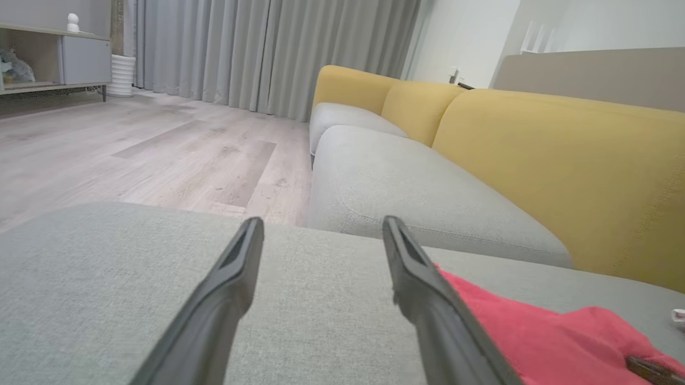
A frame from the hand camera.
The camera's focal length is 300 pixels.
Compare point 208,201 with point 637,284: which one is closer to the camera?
Point 637,284.
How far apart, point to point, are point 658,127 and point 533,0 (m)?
1.356 meters.
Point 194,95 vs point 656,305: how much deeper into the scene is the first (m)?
2.892 meters.
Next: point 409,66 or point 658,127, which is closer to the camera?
Point 658,127.
